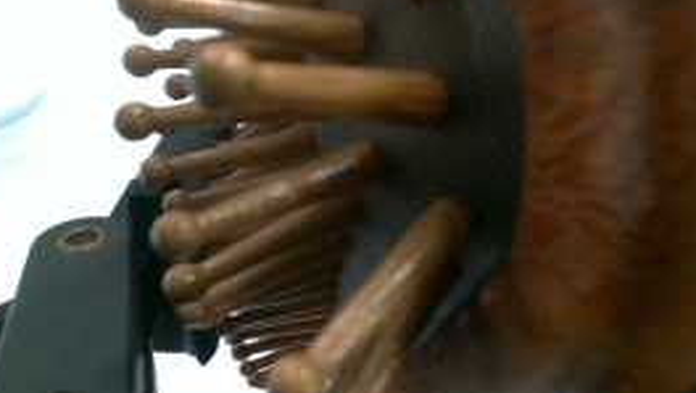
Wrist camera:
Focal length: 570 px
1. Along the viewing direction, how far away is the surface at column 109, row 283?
0.073 meters
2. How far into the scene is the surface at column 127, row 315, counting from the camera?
0.068 meters
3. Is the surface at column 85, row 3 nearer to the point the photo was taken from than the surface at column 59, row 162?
no
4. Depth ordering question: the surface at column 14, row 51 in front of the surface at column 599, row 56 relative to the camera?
no
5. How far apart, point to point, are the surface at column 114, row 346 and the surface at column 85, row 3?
0.308 meters
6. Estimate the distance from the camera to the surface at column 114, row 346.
0.063 meters
